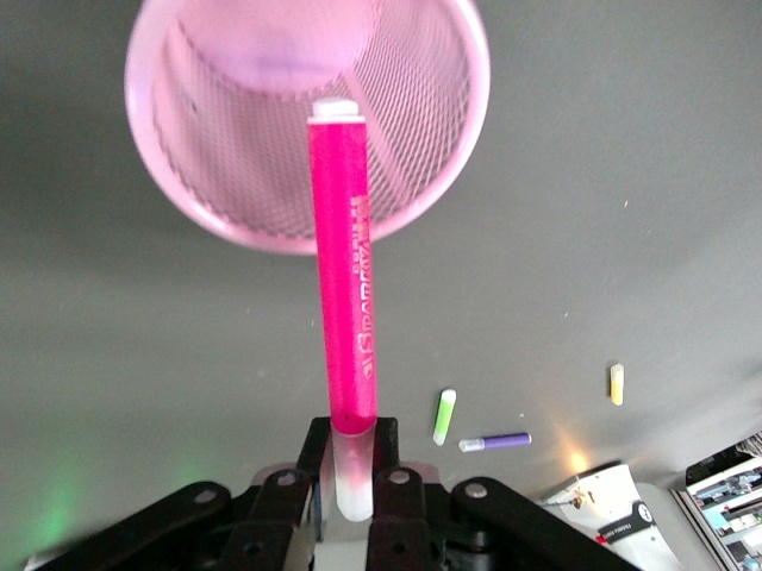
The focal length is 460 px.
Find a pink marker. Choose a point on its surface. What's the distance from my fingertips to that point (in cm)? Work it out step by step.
Where the fingertips would meet: at (355, 464), depth ≈ 16.4 cm
Pink marker: at (337, 125), depth ≈ 10.8 cm
Ahead = object depth − fingertip depth = 10.8 − 16.4 = -5.6 cm
Right of the fingertips ≈ -0.1 cm
Down from the fingertips ≈ -10.1 cm
Straight-line distance = √(ahead² + right² + down²) = √((-5.6)² + (-0.1)² + (-10.1)²) = 11.5 cm
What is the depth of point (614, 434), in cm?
84.1
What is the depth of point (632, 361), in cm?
57.7
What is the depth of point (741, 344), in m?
0.641
